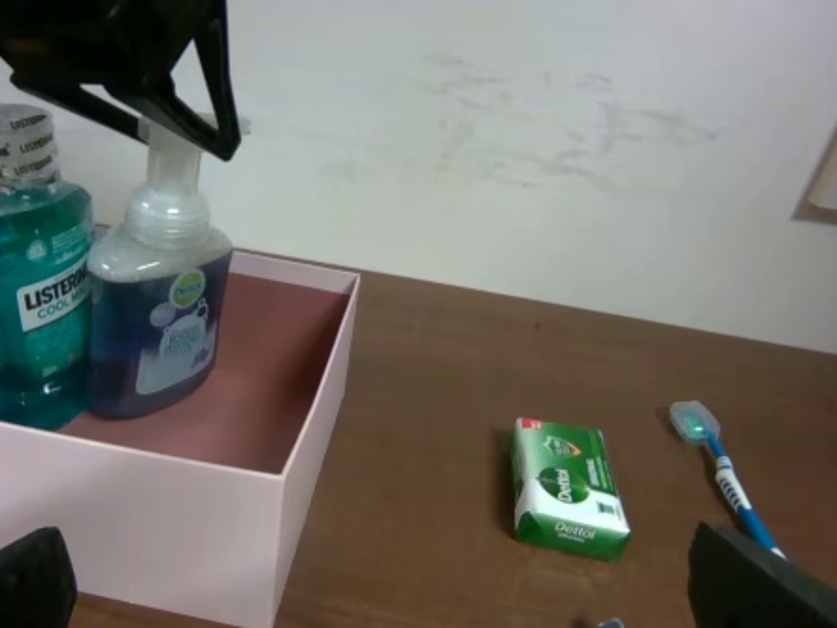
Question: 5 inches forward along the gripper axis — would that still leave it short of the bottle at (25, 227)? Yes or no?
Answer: yes

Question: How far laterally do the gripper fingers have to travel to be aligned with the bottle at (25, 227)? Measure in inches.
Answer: left: 6.4 inches

